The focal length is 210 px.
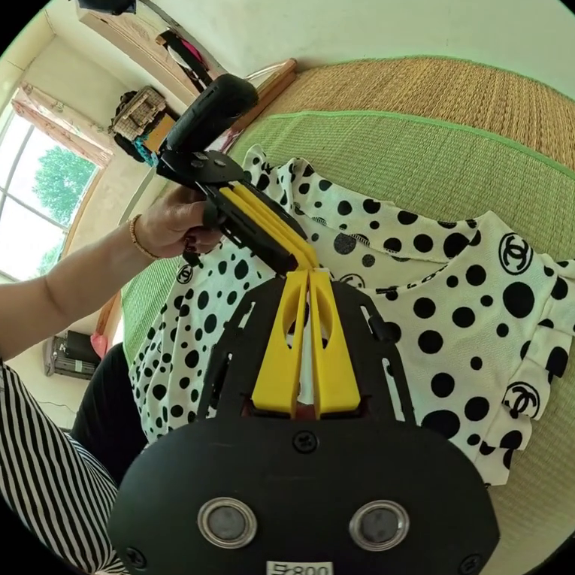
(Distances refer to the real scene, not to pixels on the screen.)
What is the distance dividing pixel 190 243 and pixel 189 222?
0.041 metres

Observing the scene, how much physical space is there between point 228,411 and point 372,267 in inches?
6.46

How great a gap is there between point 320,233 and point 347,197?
50 millimetres

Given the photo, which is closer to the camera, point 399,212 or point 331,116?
point 399,212

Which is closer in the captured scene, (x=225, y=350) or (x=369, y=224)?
(x=225, y=350)

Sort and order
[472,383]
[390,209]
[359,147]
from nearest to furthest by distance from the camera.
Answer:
[472,383]
[390,209]
[359,147]

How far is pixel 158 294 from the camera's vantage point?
400 millimetres

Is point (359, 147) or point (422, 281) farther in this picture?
point (359, 147)

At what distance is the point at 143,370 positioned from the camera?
320 millimetres

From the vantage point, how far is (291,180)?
0.268m

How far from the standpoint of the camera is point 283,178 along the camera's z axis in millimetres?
260

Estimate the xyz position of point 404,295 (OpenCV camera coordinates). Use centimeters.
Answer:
(9.2, 0.7, 15.1)

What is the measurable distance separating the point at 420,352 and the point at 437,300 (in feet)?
0.138

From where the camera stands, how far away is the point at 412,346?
0.136 meters

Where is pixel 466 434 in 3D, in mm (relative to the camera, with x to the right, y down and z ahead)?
(122, 106, 91)

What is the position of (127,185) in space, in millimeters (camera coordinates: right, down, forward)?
(-1797, -1092, 1780)

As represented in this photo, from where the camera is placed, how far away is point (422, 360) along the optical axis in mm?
128

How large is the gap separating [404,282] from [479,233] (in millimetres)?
76

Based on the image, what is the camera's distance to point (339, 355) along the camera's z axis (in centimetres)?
7.4

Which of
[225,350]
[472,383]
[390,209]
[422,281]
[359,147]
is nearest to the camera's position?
[225,350]

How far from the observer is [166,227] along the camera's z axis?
0.177 m

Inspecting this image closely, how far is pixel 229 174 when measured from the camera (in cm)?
17.3

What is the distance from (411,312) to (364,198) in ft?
0.406
